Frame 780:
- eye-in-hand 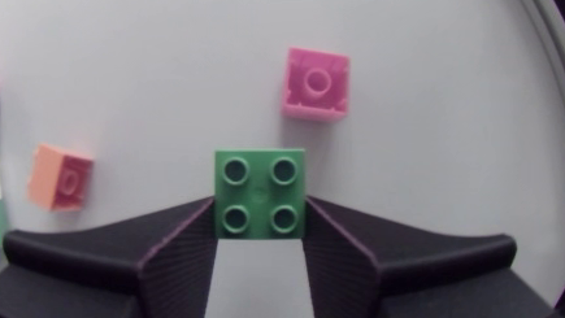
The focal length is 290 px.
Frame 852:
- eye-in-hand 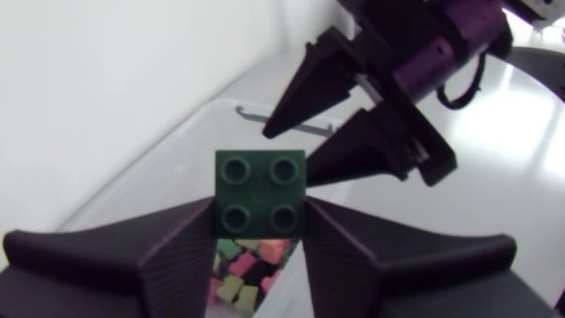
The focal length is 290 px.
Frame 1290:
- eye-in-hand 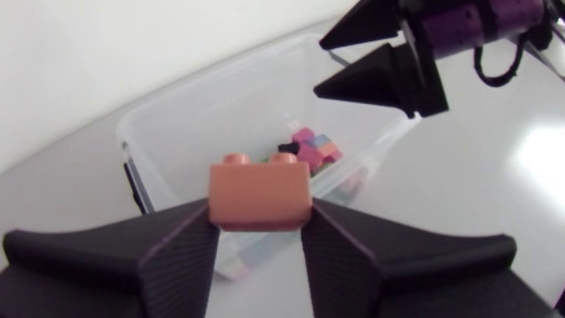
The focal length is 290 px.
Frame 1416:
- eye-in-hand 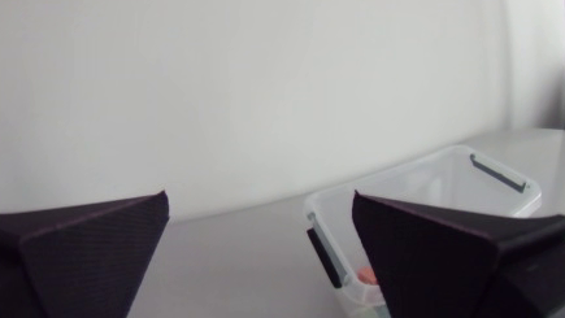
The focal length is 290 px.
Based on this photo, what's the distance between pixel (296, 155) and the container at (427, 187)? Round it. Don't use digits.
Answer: thirty-three centimetres
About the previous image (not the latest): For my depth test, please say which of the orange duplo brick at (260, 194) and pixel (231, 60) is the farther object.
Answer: pixel (231, 60)
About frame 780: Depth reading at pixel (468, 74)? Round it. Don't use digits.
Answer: seventeen centimetres
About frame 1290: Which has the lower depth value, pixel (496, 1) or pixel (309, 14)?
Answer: pixel (496, 1)
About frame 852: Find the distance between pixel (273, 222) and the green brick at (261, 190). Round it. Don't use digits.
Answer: one centimetre
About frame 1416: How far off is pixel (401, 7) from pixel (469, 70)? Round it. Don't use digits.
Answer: thirty-one centimetres
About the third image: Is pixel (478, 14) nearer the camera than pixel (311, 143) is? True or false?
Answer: true
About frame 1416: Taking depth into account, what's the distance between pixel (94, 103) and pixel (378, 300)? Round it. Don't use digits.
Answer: sixty-four centimetres
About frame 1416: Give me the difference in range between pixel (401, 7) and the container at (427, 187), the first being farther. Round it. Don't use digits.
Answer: sixteen centimetres
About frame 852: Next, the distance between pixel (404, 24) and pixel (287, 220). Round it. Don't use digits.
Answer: fourteen centimetres
